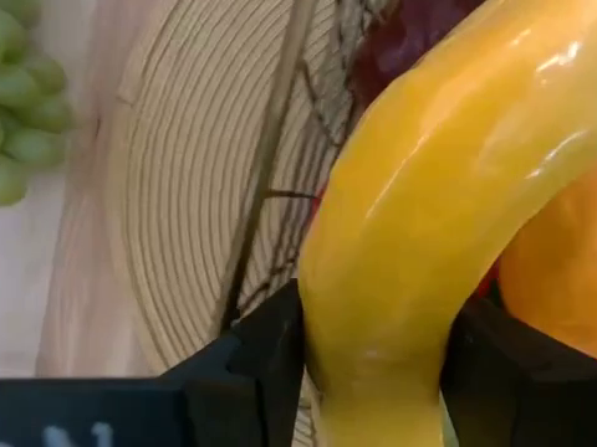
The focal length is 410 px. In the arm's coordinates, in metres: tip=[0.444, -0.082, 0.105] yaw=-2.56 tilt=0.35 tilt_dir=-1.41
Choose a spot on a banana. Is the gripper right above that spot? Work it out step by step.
Banana: pixel (384, 267)
Going straight down, the gripper lands at: (362, 294)
Error right in the image ≈ -0.004 m
Error up in the image ≈ 0.011 m
Image right, in the arm's axes = (cos(yaw), sin(yaw)) = (cos(-2.56), sin(-2.56)) = (-0.836, -0.549)
Image up, in the arm's axes = (-sin(yaw), cos(yaw)) = (0.549, -0.836)
Move = error right × image right + error up × image up = -0.004 × (-0.836, -0.549) + 0.011 × (0.549, -0.836) = (0.009, -0.007) m
Target = tip + move = (0.444, -0.082) + (0.009, -0.007) = (0.453, -0.089) m
Distance to move = √(0.009² + (-0.007)²) = 0.011 m
Lined up (within 0.02 m)? 0.011 < 0.02, so yes
